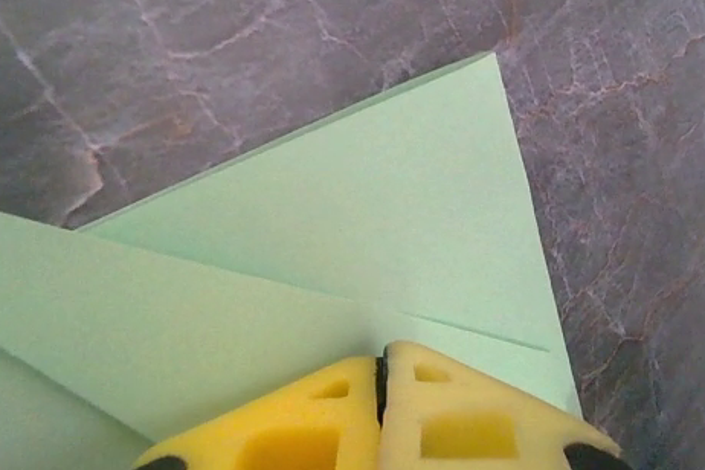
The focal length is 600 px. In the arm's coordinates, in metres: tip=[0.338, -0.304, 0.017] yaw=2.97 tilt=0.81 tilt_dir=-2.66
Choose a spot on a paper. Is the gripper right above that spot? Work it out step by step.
Paper: pixel (363, 218)
Where the gripper would land: (377, 372)
Error right in the picture: about -0.004 m
Error up in the picture: about 0.026 m
Picture right, in the arm's axes = (cos(yaw), sin(yaw)) = (cos(2.97), sin(2.97)) = (-0.985, 0.171)
Picture up, in the arm's axes = (-sin(yaw), cos(yaw)) = (-0.171, -0.985)
Move = error right * picture right + error up * picture up = -0.004 * (-0.985, 0.171) + 0.026 * (-0.171, -0.985) = (-0.001, -0.026) m
Target = tip + move = (0.338, -0.304) + (-0.001, -0.026) = (0.337, -0.330) m
Distance to move = sqrt((-0.001)^2 + (-0.026)^2) = 0.026 m
Lined up (within 0.02 m)? 0.026 >= 0.02, so no
